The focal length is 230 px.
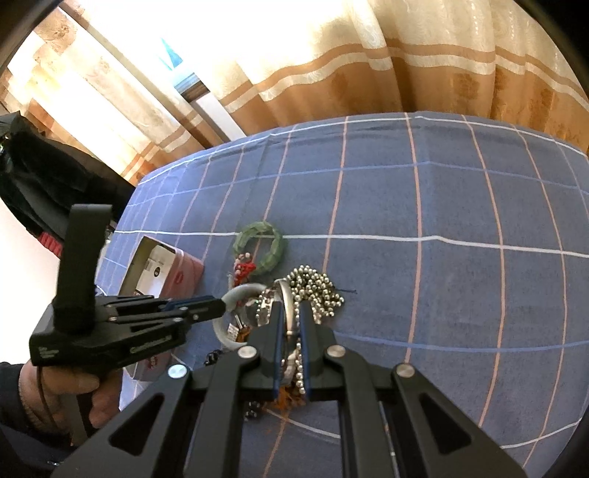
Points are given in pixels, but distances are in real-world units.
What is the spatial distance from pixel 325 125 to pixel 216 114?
71.7cm

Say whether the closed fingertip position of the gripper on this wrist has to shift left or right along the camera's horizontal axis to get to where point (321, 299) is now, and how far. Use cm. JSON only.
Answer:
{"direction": "right", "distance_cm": 2.9}

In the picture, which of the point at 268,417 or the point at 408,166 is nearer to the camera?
the point at 268,417

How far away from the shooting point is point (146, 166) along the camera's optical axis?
100.3 cm

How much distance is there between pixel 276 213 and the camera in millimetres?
275

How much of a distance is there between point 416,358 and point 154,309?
23.4 cm

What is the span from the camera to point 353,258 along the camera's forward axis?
205 mm

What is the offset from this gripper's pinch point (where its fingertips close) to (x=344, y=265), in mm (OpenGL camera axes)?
(52, 23, -78)

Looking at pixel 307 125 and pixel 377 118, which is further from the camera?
pixel 307 125

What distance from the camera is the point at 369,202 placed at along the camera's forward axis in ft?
0.726

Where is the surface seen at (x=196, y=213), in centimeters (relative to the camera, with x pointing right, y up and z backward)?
(-15.6, 6.3, -35.9)

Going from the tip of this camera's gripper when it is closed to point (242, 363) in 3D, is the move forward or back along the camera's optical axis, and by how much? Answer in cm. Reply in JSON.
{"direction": "back", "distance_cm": 5.8}

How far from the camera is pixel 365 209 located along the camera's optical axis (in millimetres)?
220

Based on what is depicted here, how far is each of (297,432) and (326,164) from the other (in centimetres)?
30.0

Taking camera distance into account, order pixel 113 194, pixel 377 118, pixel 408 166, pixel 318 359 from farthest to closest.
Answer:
pixel 113 194 > pixel 377 118 > pixel 408 166 > pixel 318 359

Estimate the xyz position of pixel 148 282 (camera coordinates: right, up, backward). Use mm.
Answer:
(-250, -56, -349)

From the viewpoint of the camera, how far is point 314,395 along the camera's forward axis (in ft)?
0.216

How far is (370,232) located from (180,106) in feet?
2.874

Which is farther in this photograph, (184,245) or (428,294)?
(184,245)

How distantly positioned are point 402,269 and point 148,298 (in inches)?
9.55

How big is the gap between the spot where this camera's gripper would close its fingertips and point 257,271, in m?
0.115

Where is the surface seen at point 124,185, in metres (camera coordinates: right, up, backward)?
(-0.937, 0.375, -1.003)

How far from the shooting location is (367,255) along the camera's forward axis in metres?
0.200

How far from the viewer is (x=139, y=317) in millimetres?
134

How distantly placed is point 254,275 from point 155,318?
12.8 cm

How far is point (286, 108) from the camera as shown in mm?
581

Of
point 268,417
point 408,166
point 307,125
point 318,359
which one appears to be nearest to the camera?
point 318,359
